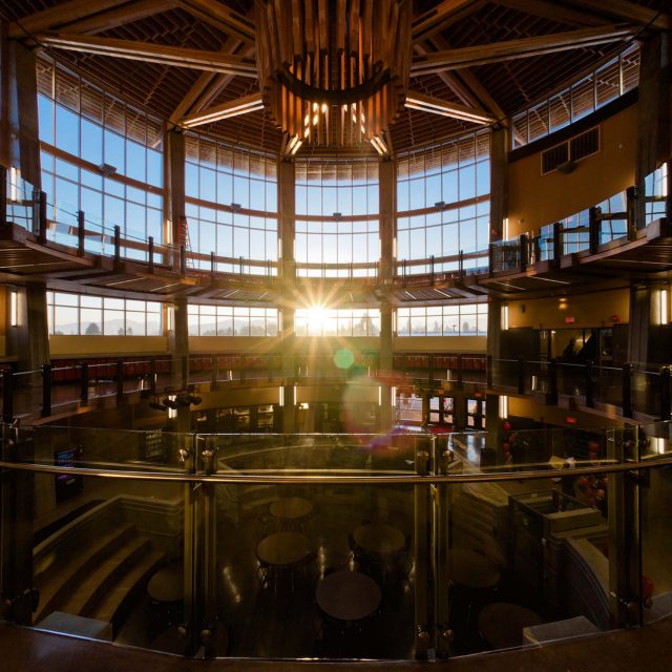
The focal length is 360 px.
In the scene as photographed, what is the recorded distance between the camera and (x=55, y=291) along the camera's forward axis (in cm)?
1703

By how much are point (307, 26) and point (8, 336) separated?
1466 cm

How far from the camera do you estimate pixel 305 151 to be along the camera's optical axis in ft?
77.6

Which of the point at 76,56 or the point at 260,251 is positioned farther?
the point at 260,251

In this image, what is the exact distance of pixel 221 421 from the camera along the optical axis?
20906 millimetres

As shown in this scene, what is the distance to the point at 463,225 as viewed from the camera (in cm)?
2270

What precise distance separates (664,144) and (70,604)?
2034 centimetres

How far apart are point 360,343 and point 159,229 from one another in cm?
1455

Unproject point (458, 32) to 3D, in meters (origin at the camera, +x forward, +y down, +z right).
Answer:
(15.66, -13.18, 5.30)

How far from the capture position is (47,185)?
16219mm

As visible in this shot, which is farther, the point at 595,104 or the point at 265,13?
the point at 595,104

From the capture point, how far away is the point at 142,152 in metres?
20.1

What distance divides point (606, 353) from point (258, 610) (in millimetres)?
14950

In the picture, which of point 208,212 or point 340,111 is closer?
point 340,111

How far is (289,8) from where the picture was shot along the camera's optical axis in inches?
345

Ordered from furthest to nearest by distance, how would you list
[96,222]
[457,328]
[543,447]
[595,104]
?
[457,328] > [595,104] > [96,222] > [543,447]

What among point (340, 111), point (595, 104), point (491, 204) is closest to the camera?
point (340, 111)

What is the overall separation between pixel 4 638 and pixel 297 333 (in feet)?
75.2

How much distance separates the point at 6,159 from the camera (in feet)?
38.3

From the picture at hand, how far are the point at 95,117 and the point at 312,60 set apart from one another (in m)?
15.4

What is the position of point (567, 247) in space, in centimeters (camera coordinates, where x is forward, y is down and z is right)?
(1123, -276, 720)

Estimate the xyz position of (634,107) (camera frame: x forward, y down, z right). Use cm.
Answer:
(1366, -863, 1129)

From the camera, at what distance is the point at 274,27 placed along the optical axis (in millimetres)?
8680
